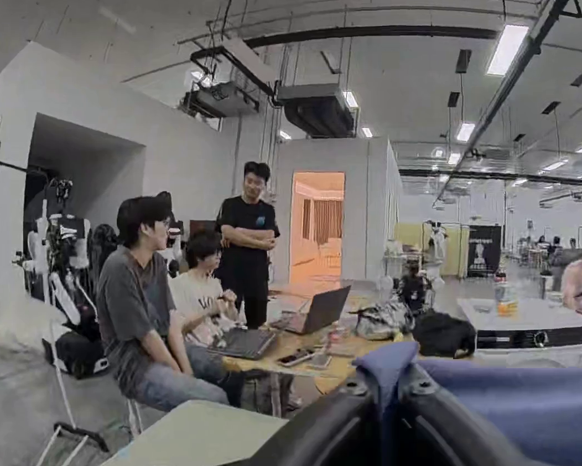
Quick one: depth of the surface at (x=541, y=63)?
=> Roughly 4.68 metres
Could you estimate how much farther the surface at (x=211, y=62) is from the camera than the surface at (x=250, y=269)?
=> Roughly 2.62 metres
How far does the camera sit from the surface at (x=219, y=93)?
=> Roughly 5.14 metres
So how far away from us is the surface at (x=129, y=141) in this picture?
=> Roughly 4.33 metres
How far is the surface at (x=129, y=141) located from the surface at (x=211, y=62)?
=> Roughly 1.94 metres
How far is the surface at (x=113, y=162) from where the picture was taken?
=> Roughly 4.73 metres
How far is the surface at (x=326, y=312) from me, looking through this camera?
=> Roughly 1.45 metres
